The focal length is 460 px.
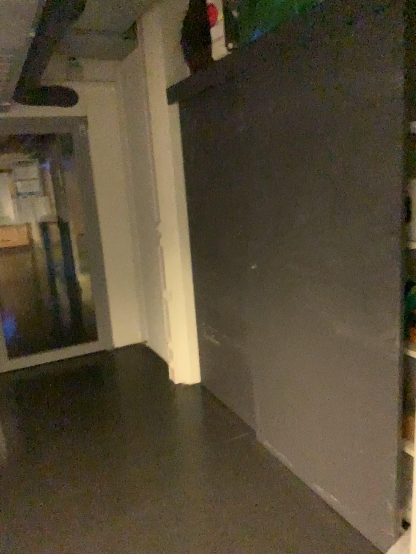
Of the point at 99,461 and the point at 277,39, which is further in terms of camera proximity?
the point at 99,461

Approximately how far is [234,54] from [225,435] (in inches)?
82.6

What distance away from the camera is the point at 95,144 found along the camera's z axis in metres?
4.03

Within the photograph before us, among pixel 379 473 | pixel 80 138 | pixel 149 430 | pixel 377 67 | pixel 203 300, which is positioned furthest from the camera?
pixel 80 138

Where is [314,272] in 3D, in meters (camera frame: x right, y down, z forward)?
(0.46, 0.01, 2.00)

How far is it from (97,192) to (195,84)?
170 cm

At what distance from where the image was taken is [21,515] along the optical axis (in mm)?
2207

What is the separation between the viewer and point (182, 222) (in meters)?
3.22

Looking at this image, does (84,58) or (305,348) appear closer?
(305,348)

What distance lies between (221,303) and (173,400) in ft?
2.68

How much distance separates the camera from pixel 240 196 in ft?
8.25

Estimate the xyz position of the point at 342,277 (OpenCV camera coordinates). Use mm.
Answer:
(534, 24, 1834)

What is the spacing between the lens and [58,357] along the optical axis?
4.18 metres

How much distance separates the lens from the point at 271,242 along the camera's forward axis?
2.29 meters

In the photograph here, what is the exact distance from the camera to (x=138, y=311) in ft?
14.3

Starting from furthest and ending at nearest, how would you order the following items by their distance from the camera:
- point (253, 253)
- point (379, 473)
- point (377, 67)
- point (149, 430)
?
point (149, 430) → point (253, 253) → point (379, 473) → point (377, 67)

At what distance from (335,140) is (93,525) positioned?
196cm

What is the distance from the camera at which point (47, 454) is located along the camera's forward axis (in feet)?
8.82

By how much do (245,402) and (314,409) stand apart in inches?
30.9

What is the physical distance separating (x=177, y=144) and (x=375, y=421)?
2210mm

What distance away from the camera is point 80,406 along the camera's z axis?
323 centimetres

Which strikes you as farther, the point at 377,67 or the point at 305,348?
the point at 305,348

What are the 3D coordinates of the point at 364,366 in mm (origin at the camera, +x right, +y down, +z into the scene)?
(605, 366, 1791)
